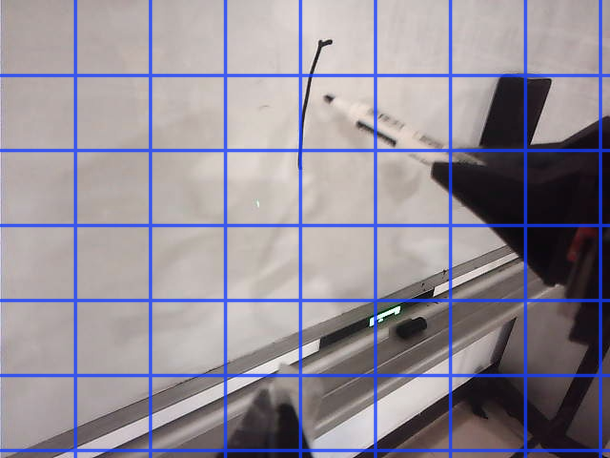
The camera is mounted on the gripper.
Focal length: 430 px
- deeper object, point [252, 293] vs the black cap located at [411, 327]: the black cap located at [411, 327]
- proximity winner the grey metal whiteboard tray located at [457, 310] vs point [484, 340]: the grey metal whiteboard tray located at [457, 310]
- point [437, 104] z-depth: 367 millimeters
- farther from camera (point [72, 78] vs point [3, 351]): point [3, 351]
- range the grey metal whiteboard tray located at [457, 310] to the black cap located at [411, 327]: 82 millimeters
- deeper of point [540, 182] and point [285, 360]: point [285, 360]
